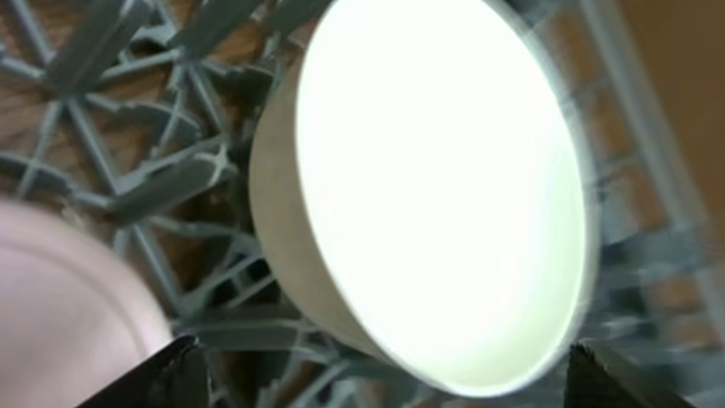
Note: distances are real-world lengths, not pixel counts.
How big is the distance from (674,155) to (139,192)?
18.00 inches

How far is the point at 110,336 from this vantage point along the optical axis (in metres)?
0.115

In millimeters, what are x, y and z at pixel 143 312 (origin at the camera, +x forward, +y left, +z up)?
(119, 45, -22)

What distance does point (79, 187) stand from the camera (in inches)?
8.11

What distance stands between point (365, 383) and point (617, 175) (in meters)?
0.209

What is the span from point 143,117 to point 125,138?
1.0 cm

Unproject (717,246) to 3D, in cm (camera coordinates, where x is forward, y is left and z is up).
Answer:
(49.5, -32.4, -3.8)

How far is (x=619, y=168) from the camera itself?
34.8 cm

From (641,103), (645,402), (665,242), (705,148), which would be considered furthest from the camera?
(705,148)

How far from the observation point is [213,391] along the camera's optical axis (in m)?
0.223

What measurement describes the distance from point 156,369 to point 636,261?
1.169 ft

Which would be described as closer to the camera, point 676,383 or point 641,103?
point 641,103

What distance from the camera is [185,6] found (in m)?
0.243

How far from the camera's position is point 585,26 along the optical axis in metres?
0.325

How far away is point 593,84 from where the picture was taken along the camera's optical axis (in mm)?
335

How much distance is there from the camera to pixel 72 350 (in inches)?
4.44

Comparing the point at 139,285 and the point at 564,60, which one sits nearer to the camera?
the point at 139,285

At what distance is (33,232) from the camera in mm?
113

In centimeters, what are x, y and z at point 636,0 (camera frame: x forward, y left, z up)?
(44.9, -23.3, 17.2)

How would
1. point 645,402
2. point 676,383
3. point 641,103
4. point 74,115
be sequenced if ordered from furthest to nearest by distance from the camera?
point 676,383
point 641,103
point 74,115
point 645,402

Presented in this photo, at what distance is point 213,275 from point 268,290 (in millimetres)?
27

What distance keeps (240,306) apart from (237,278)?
11 millimetres

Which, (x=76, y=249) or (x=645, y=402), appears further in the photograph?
(x=76, y=249)
